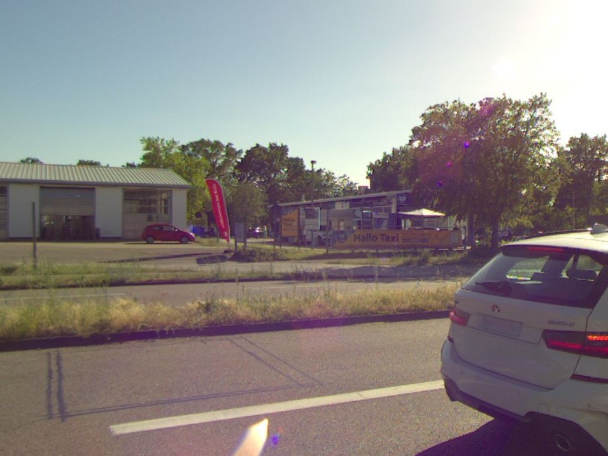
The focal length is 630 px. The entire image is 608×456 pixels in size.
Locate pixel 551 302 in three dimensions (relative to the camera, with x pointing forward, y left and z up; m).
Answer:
(3.28, -1.36, -0.40)

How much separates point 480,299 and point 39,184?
180 ft

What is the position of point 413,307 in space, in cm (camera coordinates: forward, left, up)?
(980, -175, -122)

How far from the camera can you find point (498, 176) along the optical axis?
29.4 metres

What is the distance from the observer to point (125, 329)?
8.29m

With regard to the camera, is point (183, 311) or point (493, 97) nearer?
point (183, 311)

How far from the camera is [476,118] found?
31575 millimetres

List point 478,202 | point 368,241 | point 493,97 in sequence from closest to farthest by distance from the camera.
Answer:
point 478,202, point 493,97, point 368,241

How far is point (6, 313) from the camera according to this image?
27.7ft

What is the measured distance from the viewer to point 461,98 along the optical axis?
108ft

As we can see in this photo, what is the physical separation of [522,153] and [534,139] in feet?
7.07

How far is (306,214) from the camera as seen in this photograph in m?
35.7

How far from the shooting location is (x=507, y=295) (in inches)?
143

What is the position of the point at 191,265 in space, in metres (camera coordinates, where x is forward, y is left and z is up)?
(25.26, 4.17, -1.40)

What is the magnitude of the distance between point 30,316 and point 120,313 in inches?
39.4

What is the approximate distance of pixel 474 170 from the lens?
31.2 m

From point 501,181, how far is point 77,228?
124ft

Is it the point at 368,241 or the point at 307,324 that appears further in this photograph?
the point at 368,241

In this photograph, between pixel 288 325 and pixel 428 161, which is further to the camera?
pixel 428 161

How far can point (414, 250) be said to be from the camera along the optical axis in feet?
114

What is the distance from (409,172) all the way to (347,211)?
70.1ft

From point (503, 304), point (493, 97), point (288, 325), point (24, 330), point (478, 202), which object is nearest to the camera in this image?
point (503, 304)

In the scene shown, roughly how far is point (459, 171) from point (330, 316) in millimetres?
21305
